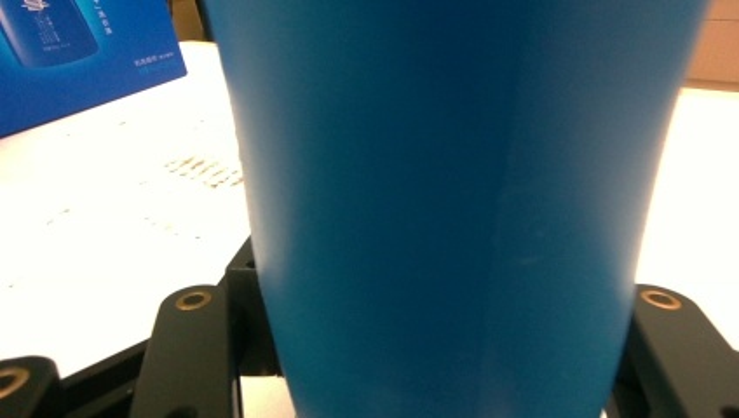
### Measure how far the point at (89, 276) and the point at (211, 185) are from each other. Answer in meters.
About 0.084 meters.

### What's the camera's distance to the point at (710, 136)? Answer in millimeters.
Maybe 256 millimeters.

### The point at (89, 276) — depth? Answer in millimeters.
I'd estimate 178 millimeters.

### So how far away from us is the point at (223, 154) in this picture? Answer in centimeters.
I'd say 27.5 centimeters.

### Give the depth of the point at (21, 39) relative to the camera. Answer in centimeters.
32.3 centimeters.

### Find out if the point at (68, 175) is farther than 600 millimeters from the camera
No

